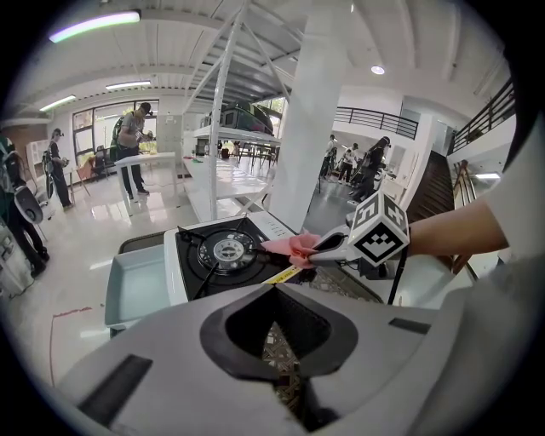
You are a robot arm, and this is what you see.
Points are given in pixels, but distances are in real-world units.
The estimated distance from pixel (153, 223) to pixel (367, 122) is twenty-three feet.
Along the camera's viewing axis, pixel (312, 255) is one foot out.
Pixel (169, 190) appears at a camera distance of seven feet.
